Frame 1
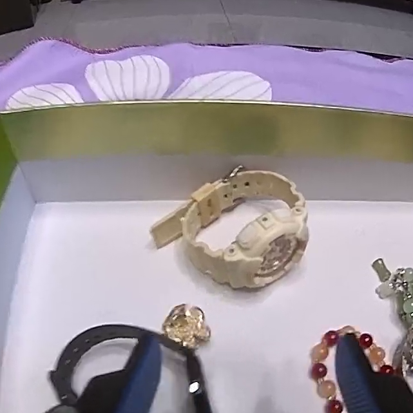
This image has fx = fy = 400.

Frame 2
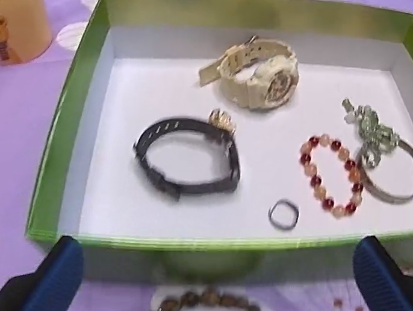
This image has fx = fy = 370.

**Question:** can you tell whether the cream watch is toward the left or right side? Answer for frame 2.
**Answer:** Right.

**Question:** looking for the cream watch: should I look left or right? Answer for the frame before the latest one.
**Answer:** Right.

